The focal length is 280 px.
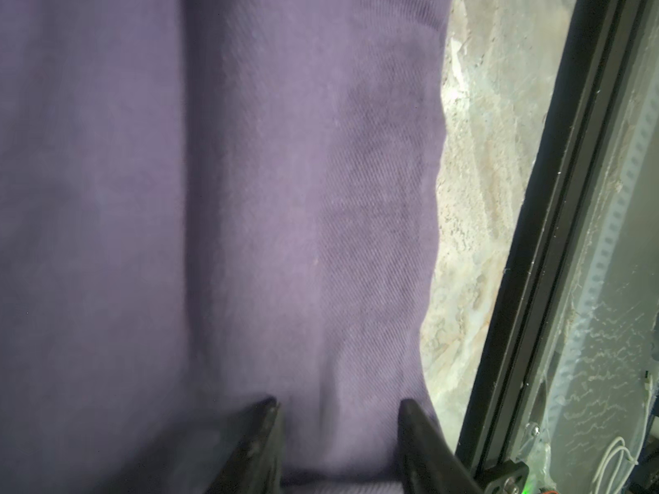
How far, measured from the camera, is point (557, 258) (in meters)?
0.20

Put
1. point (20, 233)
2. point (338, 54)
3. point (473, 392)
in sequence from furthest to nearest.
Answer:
point (473, 392), point (338, 54), point (20, 233)

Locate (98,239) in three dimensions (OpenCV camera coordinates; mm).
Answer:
(-59, -2, 73)

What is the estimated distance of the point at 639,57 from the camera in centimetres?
19.3

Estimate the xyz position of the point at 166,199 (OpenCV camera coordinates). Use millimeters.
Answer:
(-46, -13, 81)

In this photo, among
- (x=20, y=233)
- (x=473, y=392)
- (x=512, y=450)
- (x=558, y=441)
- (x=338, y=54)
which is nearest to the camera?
(x=20, y=233)

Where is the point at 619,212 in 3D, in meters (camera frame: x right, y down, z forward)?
(0.255, -0.029, 0.232)

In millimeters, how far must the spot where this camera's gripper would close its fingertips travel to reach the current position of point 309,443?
22

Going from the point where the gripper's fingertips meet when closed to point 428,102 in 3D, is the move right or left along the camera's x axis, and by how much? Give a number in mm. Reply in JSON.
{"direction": "right", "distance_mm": 36}

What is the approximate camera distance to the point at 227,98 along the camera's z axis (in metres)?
0.08

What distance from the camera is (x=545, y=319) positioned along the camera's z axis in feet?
0.72

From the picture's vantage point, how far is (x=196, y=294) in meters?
0.09

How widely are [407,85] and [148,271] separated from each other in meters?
0.11

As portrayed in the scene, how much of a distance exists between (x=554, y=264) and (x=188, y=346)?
244mm

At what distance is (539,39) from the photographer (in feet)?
0.49

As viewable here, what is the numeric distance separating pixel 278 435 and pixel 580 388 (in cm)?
35.4

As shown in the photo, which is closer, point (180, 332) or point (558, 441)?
point (180, 332)

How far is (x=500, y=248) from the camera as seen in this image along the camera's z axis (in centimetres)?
17.1

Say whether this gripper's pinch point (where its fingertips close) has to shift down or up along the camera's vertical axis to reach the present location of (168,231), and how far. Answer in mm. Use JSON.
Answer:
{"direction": "up", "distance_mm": 56}

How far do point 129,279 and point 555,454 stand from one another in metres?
0.41

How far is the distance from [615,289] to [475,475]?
22.2cm

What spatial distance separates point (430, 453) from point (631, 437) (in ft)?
2.06

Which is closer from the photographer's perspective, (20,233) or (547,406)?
(20,233)

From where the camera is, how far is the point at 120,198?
0.244 feet

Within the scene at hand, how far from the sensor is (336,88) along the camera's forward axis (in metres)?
0.09

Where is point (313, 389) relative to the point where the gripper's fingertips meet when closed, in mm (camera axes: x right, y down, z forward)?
(-10, -1, 10)
